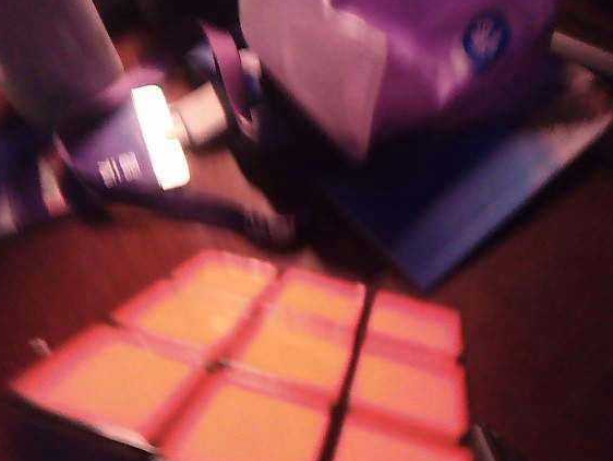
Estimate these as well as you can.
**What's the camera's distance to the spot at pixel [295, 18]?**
I'd estimate 20.7 cm.

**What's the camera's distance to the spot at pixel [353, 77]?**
I'd estimate 19.9 cm.

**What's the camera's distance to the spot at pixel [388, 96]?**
I'd estimate 20.0 cm.

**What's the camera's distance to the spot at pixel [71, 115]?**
I'd estimate 27.7 cm.

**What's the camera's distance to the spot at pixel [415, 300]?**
I'd estimate 22.0 cm.

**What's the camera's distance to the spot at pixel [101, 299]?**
I'd estimate 23.2 cm.

